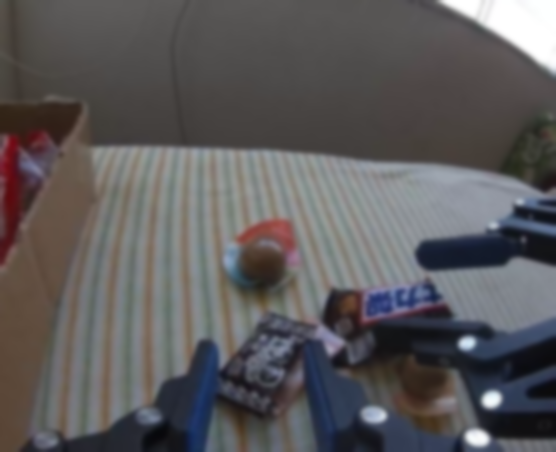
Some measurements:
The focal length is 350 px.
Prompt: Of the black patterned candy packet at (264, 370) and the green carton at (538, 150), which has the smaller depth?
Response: the black patterned candy packet

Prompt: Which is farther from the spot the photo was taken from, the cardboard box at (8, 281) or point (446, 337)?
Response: point (446, 337)

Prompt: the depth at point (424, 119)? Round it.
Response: ~69 cm

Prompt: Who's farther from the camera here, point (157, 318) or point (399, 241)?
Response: point (399, 241)

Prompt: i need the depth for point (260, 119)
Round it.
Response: ~61 cm

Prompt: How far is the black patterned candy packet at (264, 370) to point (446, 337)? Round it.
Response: ~8 cm

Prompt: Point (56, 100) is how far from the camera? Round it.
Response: ~16 cm

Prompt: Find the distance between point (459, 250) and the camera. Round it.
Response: ~15 cm

